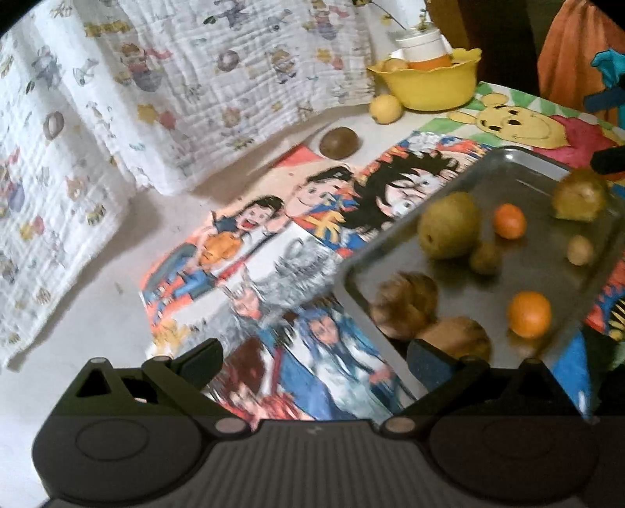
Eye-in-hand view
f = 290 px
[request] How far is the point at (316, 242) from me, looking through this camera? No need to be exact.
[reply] It's 34 cm away.
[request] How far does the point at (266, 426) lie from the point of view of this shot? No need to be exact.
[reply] Somewhere near 6 cm.
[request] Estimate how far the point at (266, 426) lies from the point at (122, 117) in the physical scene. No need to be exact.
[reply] My estimate is 38 cm.
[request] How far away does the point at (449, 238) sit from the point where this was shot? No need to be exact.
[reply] Roughly 22 cm.
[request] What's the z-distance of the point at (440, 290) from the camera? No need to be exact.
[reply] Its depth is about 24 cm.
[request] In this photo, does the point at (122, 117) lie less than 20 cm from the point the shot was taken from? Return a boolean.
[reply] False
